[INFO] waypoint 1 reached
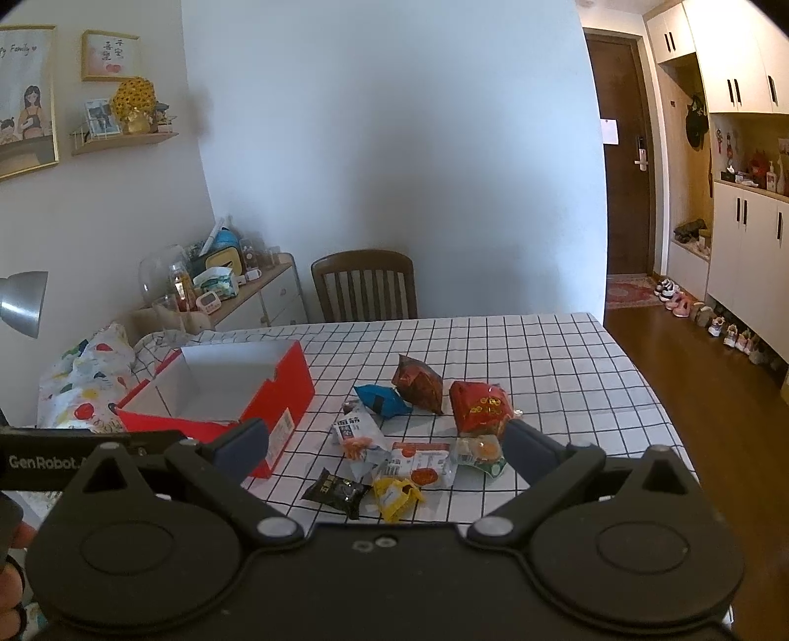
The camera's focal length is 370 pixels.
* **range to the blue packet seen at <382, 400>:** 49.0 centimeters
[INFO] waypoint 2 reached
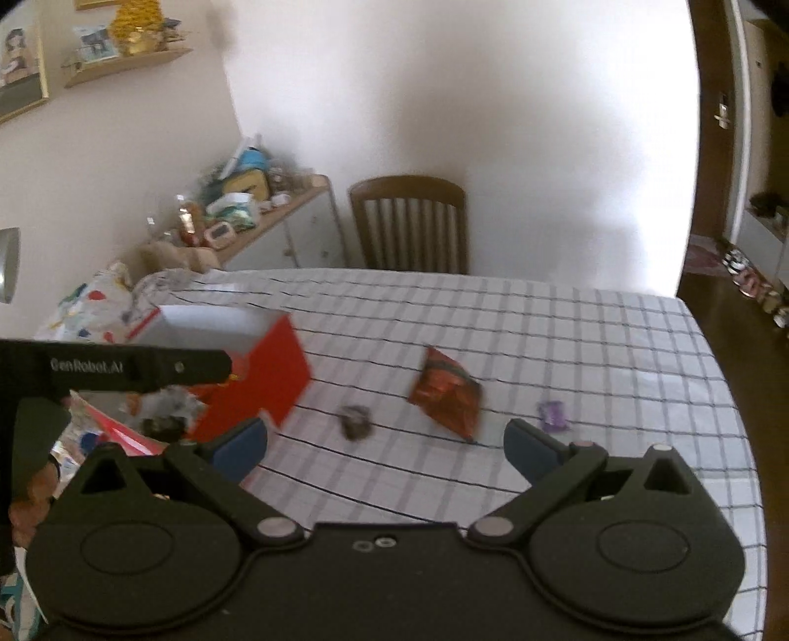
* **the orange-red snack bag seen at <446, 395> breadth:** 7.2 centimeters
